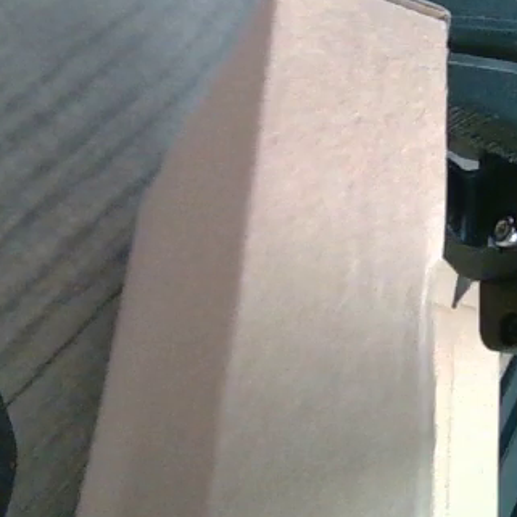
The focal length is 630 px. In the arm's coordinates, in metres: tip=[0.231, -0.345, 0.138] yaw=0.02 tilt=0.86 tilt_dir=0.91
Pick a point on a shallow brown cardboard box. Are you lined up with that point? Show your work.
Shallow brown cardboard box: pixel (263, 443)
Where the gripper would land, going straight down: (300, 425)
Gap right in the picture: about -0.017 m
Gap up in the picture: about 0.002 m
Picture right, in the arm's axes = (cos(yaw), sin(yaw)) = (cos(0.02), sin(0.02)) = (1.000, 0.020)
Picture up, in the arm's axes = (-sin(yaw), cos(yaw)) = (-0.020, 1.000)
Move = gap right * picture right + gap up * picture up = -0.017 * (1.000, 0.020) + 0.002 * (-0.020, 1.000) = (-0.017, 0.002) m
Target = tip + move = (0.231, -0.345) + (-0.017, 0.002) = (0.214, -0.343) m
Distance to move = sqrt((-0.017)^2 + 0.002^2) = 0.017 m
Lined up (within 0.02 m)? 0.017 < 0.02, so yes
